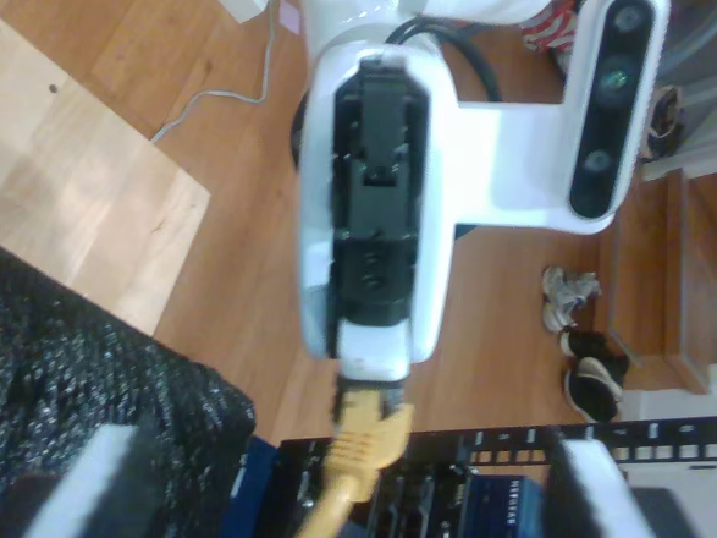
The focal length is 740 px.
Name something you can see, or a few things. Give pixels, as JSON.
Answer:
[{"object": "boot", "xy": [364, 440]}]

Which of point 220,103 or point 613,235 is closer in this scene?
point 220,103

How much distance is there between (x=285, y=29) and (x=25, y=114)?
4.835 feet

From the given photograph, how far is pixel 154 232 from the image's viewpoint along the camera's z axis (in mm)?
680

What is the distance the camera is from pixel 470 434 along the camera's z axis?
0.56 metres

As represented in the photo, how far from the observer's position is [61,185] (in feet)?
2.03

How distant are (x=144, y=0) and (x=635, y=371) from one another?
2416 mm

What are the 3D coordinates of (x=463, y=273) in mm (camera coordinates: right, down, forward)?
(339, 14, 2403)

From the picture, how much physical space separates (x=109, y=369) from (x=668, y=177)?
3341mm

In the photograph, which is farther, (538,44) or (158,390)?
(538,44)

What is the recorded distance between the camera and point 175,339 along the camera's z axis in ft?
5.16

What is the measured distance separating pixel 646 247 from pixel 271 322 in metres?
2.07

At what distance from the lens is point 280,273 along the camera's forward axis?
72.33 inches

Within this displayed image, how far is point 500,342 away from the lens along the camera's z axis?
99.33 inches

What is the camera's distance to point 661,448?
0.48 meters

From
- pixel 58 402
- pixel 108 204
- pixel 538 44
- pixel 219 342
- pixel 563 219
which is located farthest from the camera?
pixel 538 44

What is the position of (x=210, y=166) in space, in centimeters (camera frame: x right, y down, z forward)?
(-34.1, -23.6, 171.6)

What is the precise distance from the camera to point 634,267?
311.5 centimetres
